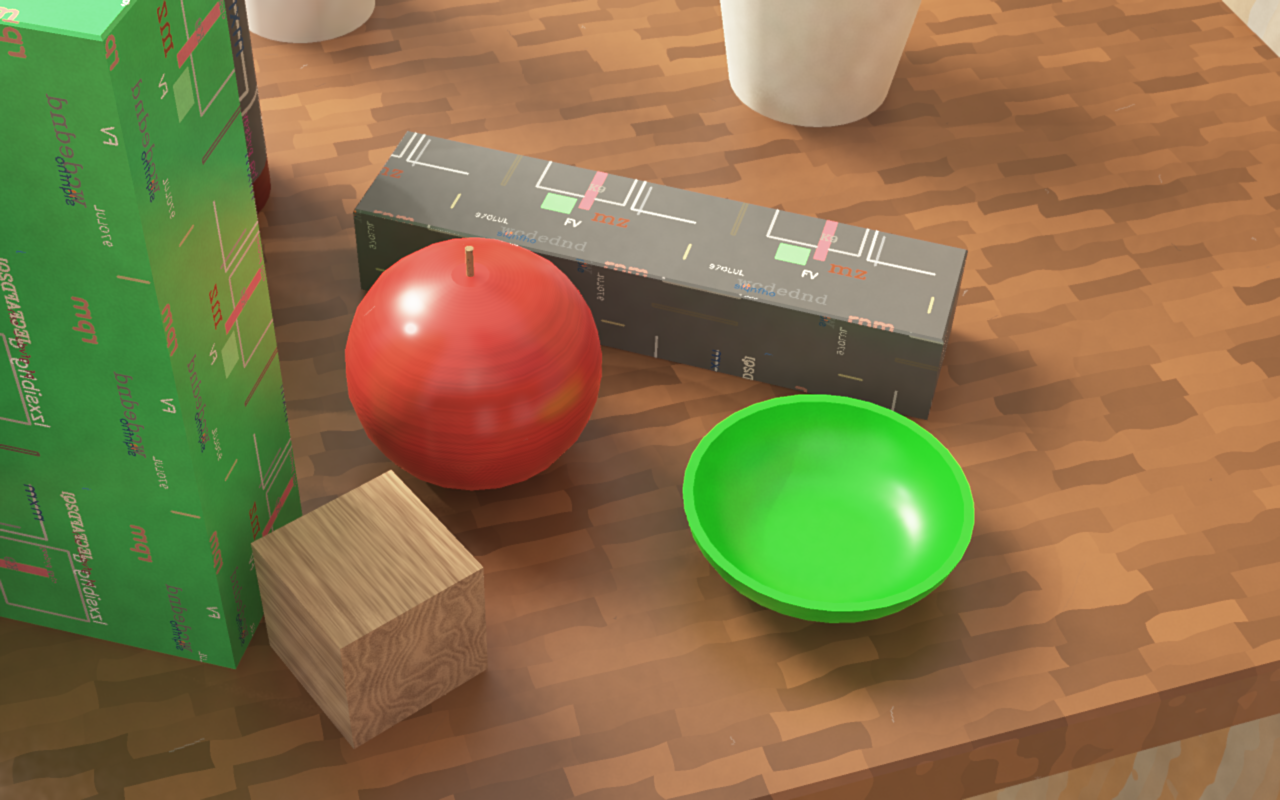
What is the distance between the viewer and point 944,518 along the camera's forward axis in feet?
1.795

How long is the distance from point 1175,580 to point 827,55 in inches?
9.88

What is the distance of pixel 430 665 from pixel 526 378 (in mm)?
89

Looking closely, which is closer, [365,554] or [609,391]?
[365,554]

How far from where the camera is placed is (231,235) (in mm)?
449

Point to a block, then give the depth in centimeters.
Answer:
(372,606), 47.5 centimeters

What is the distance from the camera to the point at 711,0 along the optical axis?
78.1cm

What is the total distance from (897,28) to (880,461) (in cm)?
20.5

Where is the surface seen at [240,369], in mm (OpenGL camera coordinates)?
(-107, 8, -473)

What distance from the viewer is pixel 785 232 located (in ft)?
1.995

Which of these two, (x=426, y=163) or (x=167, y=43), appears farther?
(x=426, y=163)

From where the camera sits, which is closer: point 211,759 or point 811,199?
point 211,759

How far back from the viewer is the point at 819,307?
581 millimetres

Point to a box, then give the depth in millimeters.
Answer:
(688, 269), 592 millimeters

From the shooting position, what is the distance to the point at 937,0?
0.787 m

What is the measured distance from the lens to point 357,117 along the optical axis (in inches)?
27.97

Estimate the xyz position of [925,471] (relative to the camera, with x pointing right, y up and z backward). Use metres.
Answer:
(0.090, -0.023, -0.558)

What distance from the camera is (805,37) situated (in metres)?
0.678

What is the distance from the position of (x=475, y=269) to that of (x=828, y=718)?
0.169 metres
